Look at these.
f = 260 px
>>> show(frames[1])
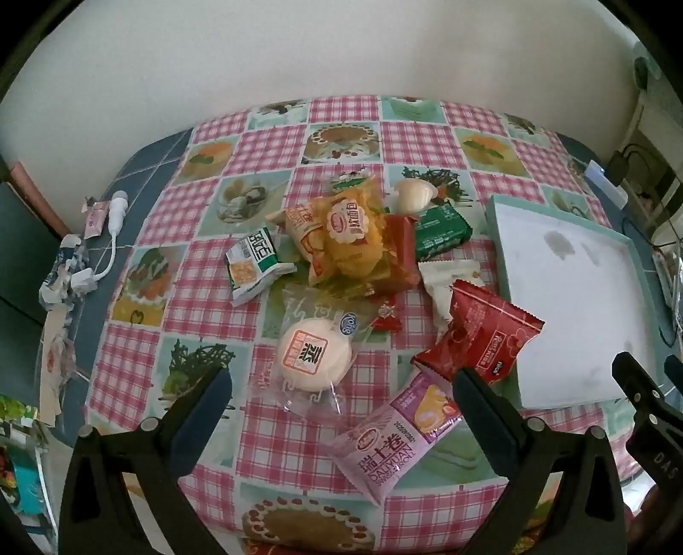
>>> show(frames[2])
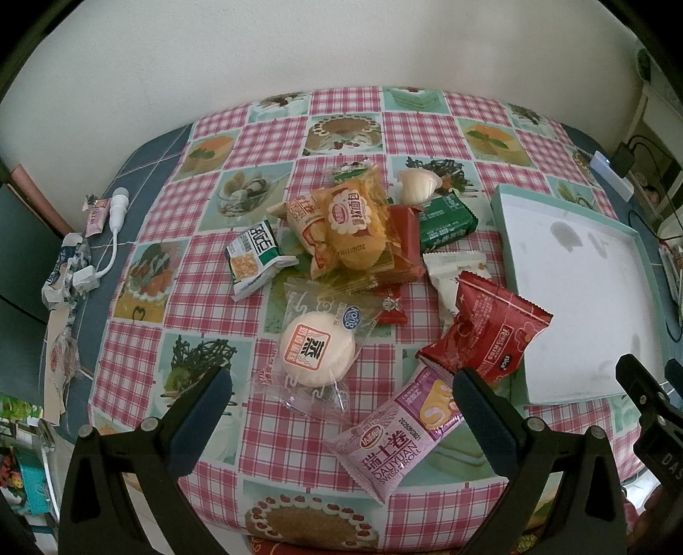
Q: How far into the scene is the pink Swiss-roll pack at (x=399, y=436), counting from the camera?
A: The pink Swiss-roll pack at (x=399, y=436) sits about 0.148 m away.
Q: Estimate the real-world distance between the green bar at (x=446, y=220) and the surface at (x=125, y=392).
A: Best guess: 0.399 m.
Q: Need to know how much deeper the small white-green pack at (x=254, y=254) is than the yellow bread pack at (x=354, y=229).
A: Something like 0.050 m.
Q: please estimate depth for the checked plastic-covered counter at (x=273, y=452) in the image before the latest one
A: Its depth is about 0.184 m.
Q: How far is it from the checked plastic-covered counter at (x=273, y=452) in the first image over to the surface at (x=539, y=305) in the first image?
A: Close to 0.290 m.
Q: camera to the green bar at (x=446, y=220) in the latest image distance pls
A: About 0.230 m.
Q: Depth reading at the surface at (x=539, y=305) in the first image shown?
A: I'd say 0.216 m.
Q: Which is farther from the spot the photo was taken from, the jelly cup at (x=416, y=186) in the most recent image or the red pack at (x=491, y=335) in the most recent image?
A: The jelly cup is further.
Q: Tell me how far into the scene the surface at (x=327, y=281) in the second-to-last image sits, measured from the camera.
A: I'd say 0.211 m.
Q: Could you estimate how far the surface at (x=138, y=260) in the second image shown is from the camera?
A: 0.296 m from the camera.
